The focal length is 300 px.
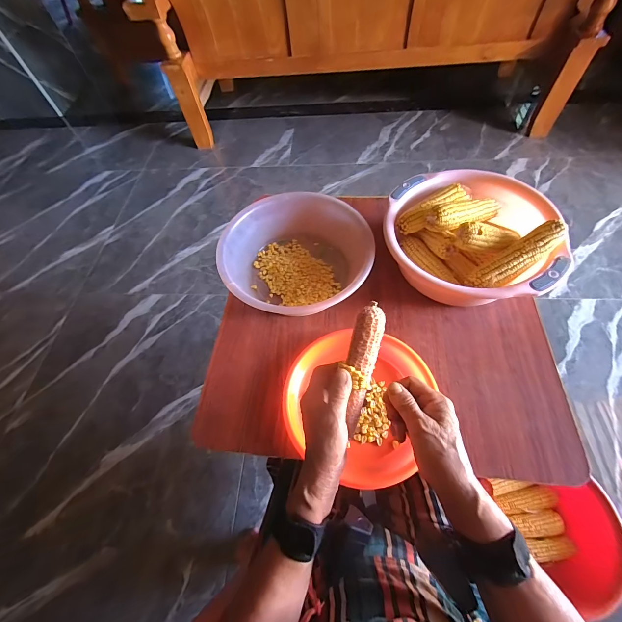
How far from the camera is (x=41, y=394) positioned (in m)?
0.936

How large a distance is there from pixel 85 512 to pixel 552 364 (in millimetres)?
1126

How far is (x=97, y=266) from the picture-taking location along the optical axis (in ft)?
3.931

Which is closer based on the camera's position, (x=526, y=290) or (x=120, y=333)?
(x=526, y=290)

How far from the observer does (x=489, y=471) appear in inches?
17.08

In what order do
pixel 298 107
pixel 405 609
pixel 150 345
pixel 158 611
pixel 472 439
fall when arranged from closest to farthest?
pixel 405 609 → pixel 472 439 → pixel 158 611 → pixel 150 345 → pixel 298 107

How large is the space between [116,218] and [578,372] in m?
1.889

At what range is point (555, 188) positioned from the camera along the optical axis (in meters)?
1.457

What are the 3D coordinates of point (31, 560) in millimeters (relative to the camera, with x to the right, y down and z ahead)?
(-681, 607, 733)

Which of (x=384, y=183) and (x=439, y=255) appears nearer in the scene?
(x=439, y=255)

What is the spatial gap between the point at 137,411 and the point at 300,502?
0.824 metres

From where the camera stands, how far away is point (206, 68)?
1.399m

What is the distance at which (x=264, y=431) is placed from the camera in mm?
473

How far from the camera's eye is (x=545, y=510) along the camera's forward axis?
0.757m

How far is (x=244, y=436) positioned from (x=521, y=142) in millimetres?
1940

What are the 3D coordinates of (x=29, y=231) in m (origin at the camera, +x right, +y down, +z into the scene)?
(-1.189, -0.334, 1.270)

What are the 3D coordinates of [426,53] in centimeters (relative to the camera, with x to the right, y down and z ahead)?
(52.8, -117.8, 137.6)

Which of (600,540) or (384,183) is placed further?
(384,183)

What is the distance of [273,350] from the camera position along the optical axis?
54.0 centimetres

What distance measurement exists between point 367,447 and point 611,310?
1.235m

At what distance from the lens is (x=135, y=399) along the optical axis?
0.945 meters

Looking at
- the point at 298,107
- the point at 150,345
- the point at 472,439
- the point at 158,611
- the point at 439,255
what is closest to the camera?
the point at 472,439

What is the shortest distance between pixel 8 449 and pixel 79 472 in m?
0.231
